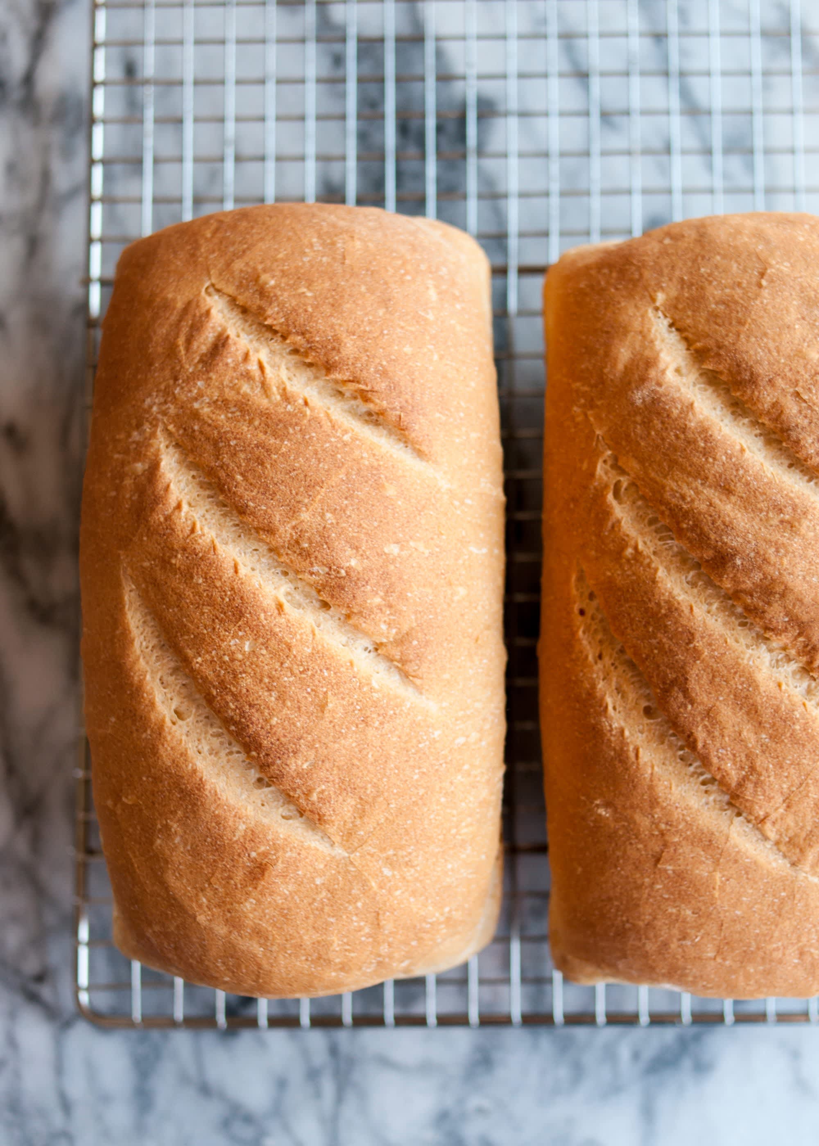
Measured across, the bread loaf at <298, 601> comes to 11.5 cm.
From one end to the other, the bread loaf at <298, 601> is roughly 21.8 cm.
